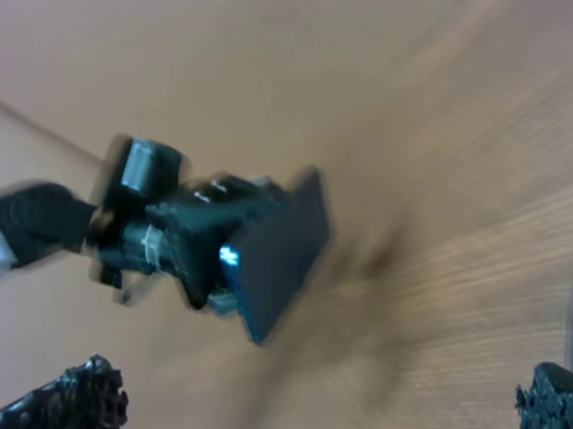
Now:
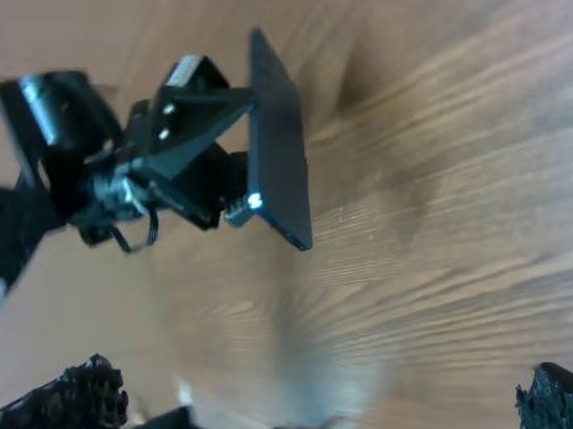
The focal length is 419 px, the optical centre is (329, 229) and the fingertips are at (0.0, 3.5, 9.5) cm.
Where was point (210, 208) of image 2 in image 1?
[201, 284]
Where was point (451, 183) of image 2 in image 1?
[430, 357]
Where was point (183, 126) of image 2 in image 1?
[221, 200]
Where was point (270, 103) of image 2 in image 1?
[294, 213]
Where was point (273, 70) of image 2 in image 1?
[314, 198]
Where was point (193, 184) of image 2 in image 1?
[204, 255]
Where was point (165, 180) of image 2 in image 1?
[185, 234]
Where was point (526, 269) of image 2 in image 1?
out of view
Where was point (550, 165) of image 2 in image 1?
[528, 357]
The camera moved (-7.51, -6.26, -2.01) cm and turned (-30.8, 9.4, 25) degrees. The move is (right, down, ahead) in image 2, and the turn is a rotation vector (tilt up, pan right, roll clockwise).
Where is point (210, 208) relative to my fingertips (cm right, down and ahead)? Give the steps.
Match in image 1: (201, 284)
Lens distortion: small
With the camera's turn undone = (201, 284) rotated by (30.8, -9.4, -25) degrees = (103, 126)
Shift in x = 103 - 210 = -107 px
Pixels from centre = 103 - 329 = -226 px
Depth = (focal length · move right - pixels from centre · move ahead) / shift = (419 · (-7.51) - (-226) · (-2.01)) / (-107) = (-3146.69 - 454.26) / (-107) = -3600.95 / (-107) = 33.7 cm
Right of the camera ≈ -9.7 cm
Down from the camera ≈ -1.6 cm
From the fingertips = (right, down, depth) - fingertips = (-9.7, -1.6, 33.7) - (0.0, 3.5, 9.5) = (-9.7, -5.1, 24.2) cm
Is that point where the fingertips would close? no
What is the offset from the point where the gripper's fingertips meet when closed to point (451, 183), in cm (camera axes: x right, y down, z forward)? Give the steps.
Match in image 1: (430, 357)
Lens distortion: small
With the camera's turn undone = (430, 357) rotated by (30.8, -9.4, -25) degrees = (355, 93)
Shift in x = 355 - 451 = -96 px
Pixels from centre = 355 - 329 = 26 px
Depth = (focal length · move right - pixels from centre · move ahead) / shift = (419 · (-7.51) - 26 · (-2.01)) / (-96) = (-3146.69 - (-52.26)) / (-96) = -3094.43 / (-96) = 32.2 cm
Right of the camera = (x - centre x) · depth / focal length = (451 - 329) · 32.2 / 419 = 9.4 cm
Down from the camera = (y - centre y) · depth / focal length = (183 - 229) · 32.2 / 419 = -3.5 cm
From the fingertips = (right, down, depth) - fingertips = (9.4, -3.5, 32.2) - (0.0, 3.5, 9.5) = (9.4, -7.0, 22.7) cm
Is that point where the fingertips would close? no
